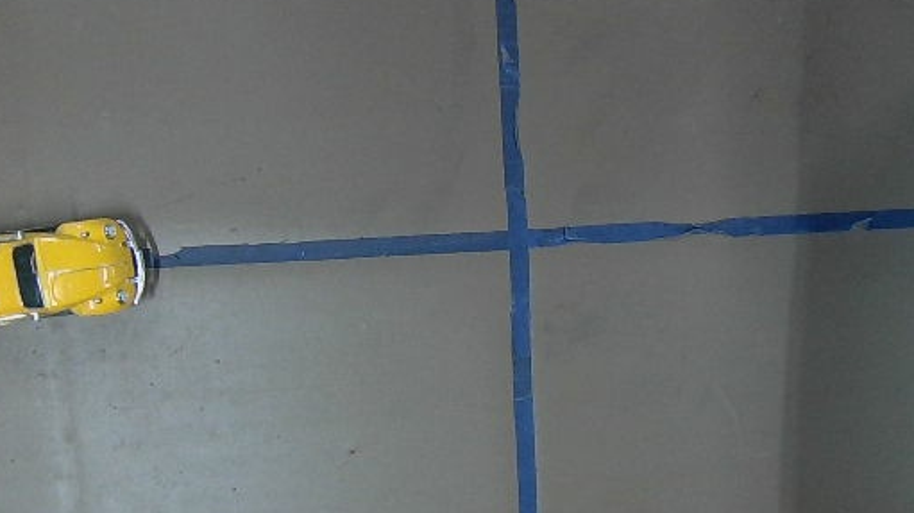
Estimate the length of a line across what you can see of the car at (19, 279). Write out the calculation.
Actual span ≈ 4.3 cm
Endpoints: (14, 232), (25, 319)
Apparent span = √((25 - 14)² + (319 - 232)²) = 88 px
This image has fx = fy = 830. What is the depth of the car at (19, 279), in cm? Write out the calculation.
Distance = focal length × actual span / apparent span = 830 × 4.3 / 88 = 40.6 cm
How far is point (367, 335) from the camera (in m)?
0.440
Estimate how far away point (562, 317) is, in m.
0.439
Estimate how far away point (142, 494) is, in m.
0.453
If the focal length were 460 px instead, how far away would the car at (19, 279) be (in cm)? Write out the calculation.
Distance = focal length × actual span / apparent span = 460 × 4.3 / 88 = 22.5 cm
